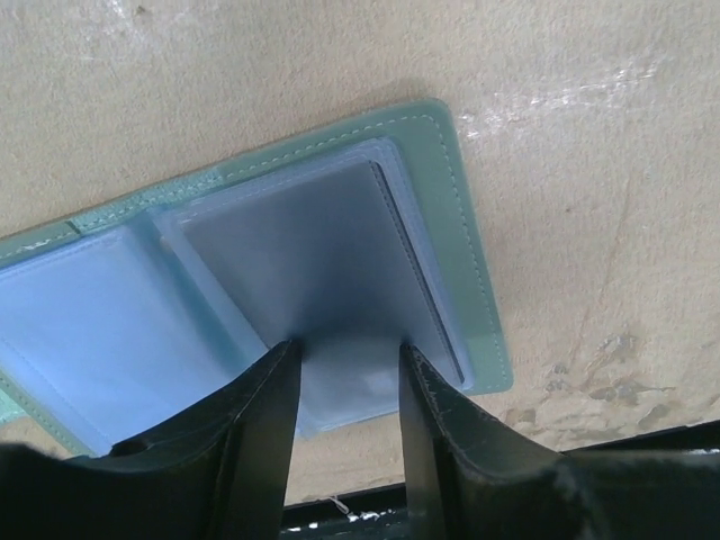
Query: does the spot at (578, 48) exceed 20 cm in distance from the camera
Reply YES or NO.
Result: NO.
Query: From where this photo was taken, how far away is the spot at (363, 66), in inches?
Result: 4.4 in.
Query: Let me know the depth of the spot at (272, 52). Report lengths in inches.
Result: 4.4 in.
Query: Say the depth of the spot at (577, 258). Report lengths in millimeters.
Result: 141 mm.
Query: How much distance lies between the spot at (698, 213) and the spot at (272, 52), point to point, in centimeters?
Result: 12.2 cm.
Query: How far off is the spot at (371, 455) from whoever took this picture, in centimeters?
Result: 19.0 cm.
